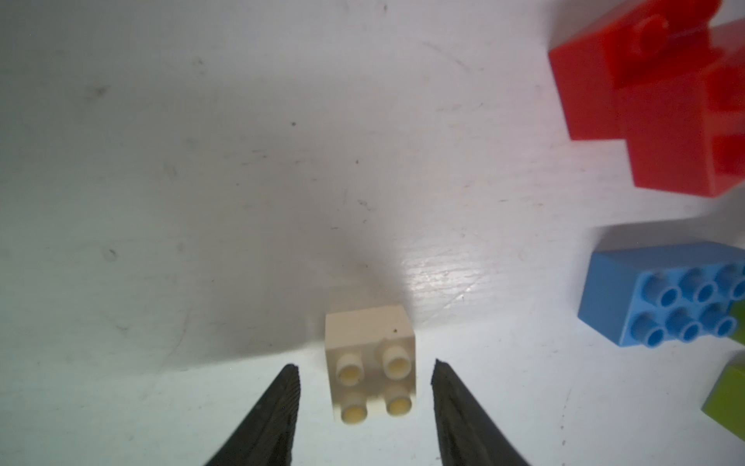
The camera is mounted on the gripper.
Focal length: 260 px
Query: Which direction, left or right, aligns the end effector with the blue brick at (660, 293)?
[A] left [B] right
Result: [B] right
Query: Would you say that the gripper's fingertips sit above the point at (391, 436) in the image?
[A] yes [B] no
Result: [A] yes
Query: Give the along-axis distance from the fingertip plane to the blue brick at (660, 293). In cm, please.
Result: 1.2 cm
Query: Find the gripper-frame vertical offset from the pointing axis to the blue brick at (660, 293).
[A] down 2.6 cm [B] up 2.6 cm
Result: [B] up 2.6 cm
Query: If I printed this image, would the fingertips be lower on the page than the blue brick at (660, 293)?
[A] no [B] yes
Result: [B] yes
